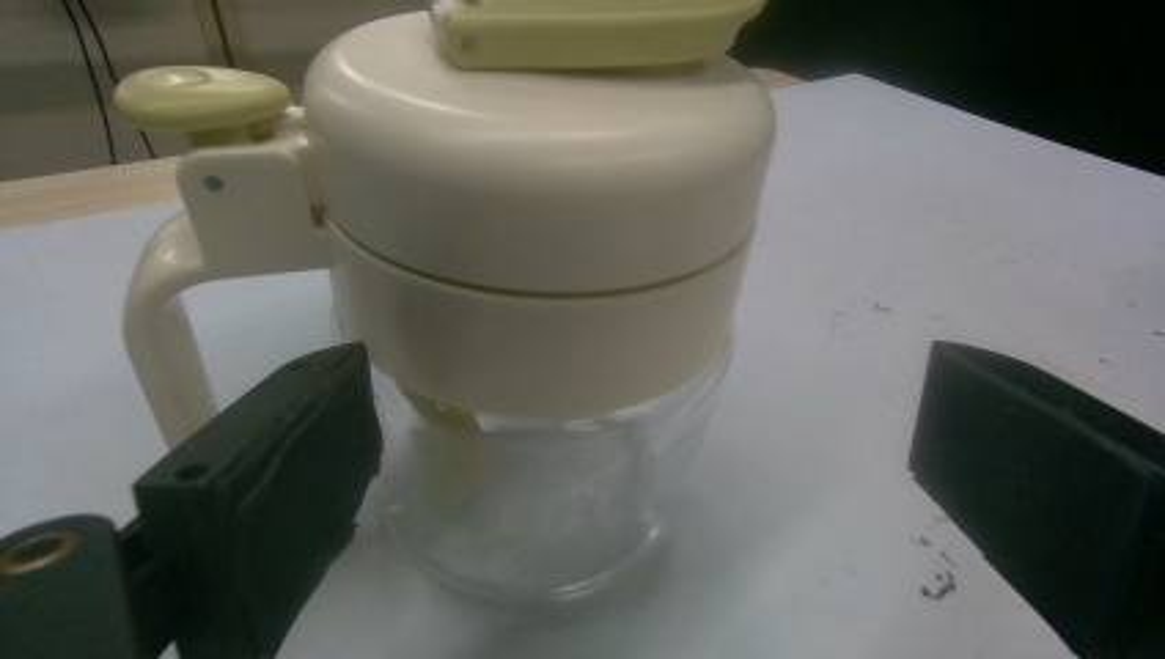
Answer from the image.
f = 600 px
Input: Which way could the lid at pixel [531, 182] slide in the image and risk hitting the pale yellow handle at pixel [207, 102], right or left?
Output: Left.
Input: Picture this frame reflected across its horizontal center line. On which side of the lid, left or right, does the pale yellow handle land?
Output: Left.
Input: In a smallest-to-largest lineup, would putting the pale yellow handle after the lid be a mistake?
Output: Yes.
